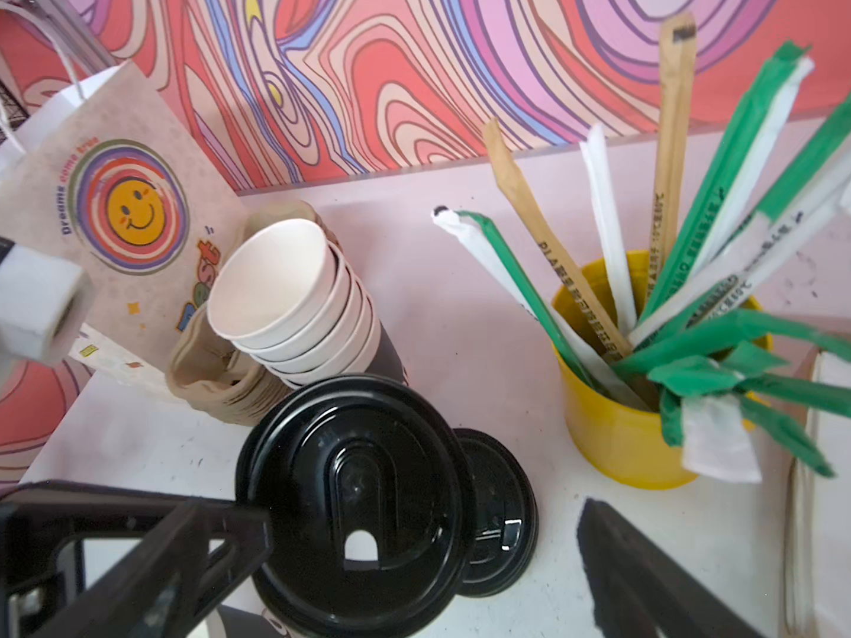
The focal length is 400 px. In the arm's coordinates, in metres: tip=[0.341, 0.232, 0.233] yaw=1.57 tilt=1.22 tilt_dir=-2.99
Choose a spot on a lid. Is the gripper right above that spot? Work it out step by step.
Lid: pixel (503, 494)
Going straight down, the gripper lands at: (524, 621)
Error right in the image ≈ 0.005 m (measured in the arm's xy plane; from this camera angle, the point appears left of the landing spot)
Error up in the image ≈ 0.059 m
Image right, in the arm's axes = (cos(yaw), sin(yaw)) = (cos(1.57), sin(1.57)) = (0.001, 1.000)
Image up, in the arm's axes = (-sin(yaw), cos(yaw)) = (-1.000, 0.001)
Move = error right × image right + error up × image up = 0.005 × (0.001, 1.000) + 0.059 × (-1.000, 0.001) = (-0.059, 0.005) m
New position = tip + move = (0.341, 0.232) + (-0.059, 0.005) = (0.282, 0.237) m
Length of the move = √((-0.059)² + 0.005²) = 0.059 m
Lined up (within 0.02 m)? 0.059 ≥ 0.02, so no
